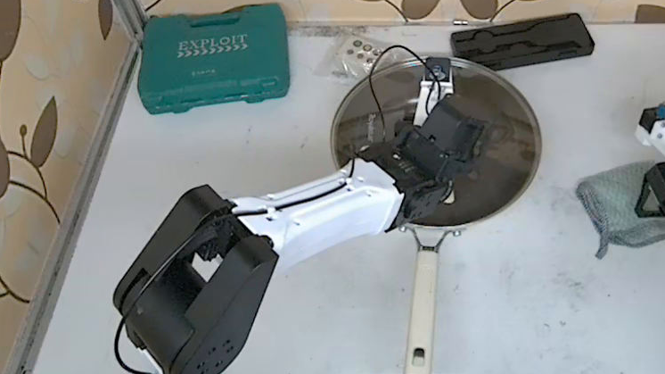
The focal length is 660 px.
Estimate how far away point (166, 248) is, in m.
0.501
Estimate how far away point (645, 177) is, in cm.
87.9
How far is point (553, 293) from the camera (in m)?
0.908
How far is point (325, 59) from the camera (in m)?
1.165
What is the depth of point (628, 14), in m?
1.252
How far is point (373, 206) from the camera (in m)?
0.608
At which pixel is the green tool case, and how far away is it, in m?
(241, 51), 1.125 m
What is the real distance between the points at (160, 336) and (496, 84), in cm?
67.5
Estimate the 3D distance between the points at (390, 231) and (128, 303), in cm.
25.2
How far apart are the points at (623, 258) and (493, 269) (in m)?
0.189
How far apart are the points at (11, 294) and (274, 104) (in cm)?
45.7
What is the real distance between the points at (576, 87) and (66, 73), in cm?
84.1
